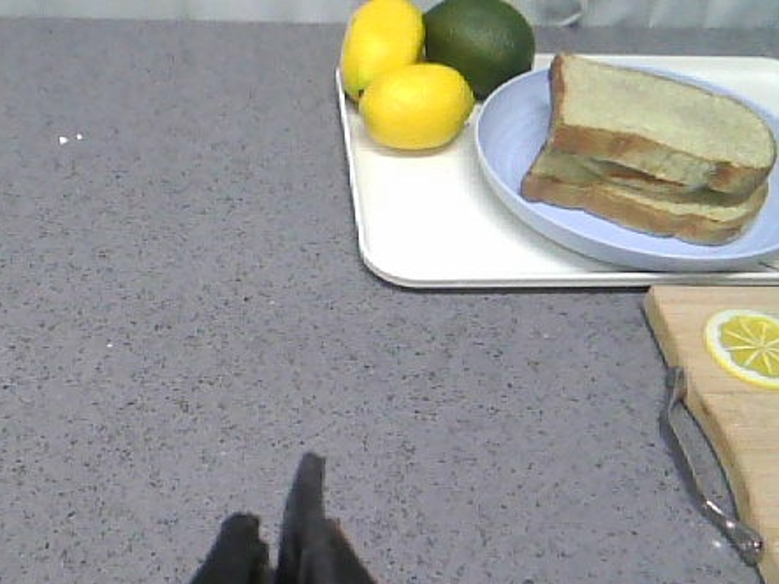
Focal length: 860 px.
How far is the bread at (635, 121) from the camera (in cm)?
51.5
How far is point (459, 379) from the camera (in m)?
0.476
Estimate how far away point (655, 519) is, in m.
0.417
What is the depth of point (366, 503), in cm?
41.8
